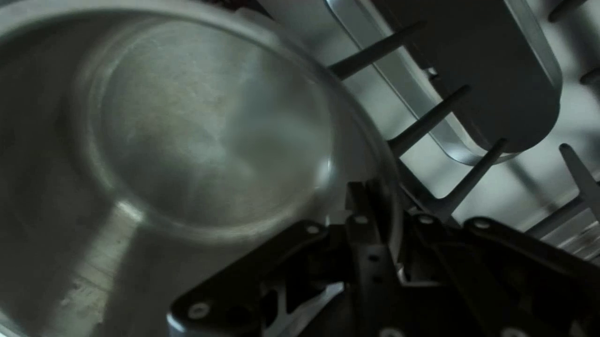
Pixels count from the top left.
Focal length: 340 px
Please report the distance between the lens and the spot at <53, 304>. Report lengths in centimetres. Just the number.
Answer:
19.2
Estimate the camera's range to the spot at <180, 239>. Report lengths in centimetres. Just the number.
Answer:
24.2
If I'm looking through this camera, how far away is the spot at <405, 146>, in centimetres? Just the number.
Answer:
23.2
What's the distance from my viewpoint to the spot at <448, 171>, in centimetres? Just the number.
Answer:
34.4
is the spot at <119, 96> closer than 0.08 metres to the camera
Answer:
No.
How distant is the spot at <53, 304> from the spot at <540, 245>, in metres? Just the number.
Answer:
0.235
